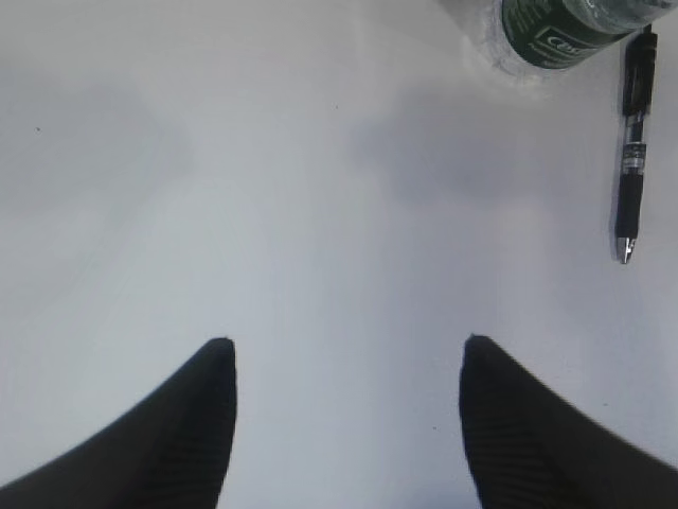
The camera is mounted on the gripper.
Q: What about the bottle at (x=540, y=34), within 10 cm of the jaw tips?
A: no
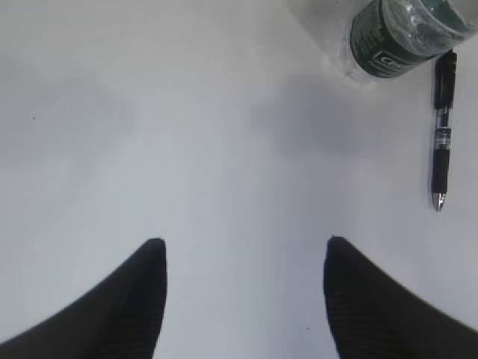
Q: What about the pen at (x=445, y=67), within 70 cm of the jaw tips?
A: yes
